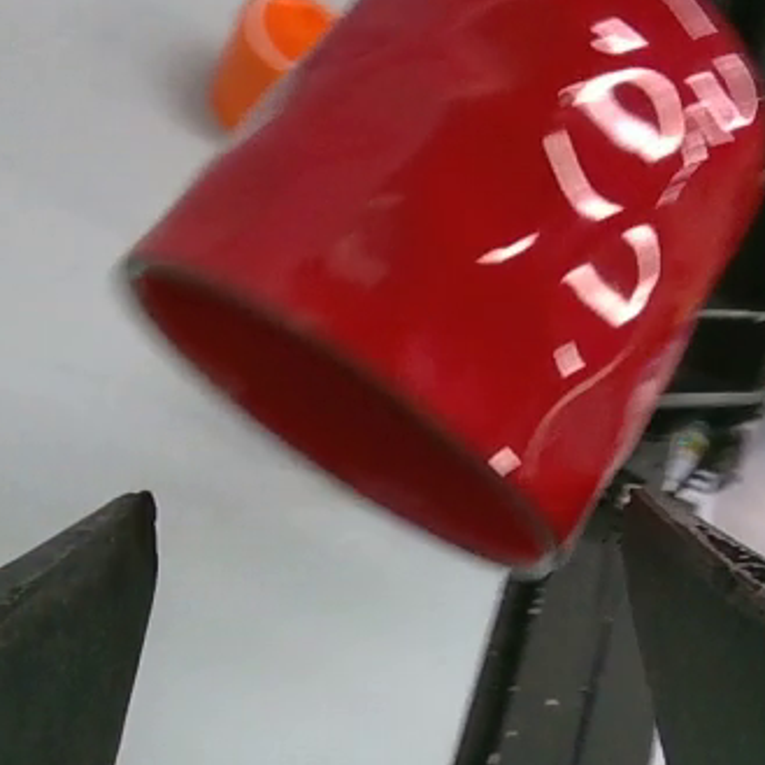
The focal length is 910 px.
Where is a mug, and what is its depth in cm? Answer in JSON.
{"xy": [454, 249], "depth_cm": 11.7}
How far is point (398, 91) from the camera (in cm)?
12.7
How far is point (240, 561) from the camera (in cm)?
55.9
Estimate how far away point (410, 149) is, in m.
0.121
